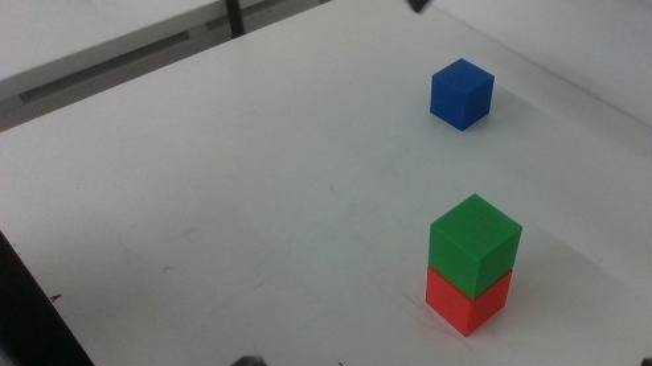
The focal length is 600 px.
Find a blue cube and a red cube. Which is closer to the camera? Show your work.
Blue cube: pixel (462, 94), depth ≈ 65.1 cm
Red cube: pixel (466, 300), depth ≈ 47.2 cm
Comparison: 47.2 < 65.1
Answer: red cube
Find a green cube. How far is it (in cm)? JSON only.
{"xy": [472, 243], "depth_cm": 44.1}
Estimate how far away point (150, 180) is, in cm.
60.7
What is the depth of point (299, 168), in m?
0.63
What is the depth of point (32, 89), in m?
0.73
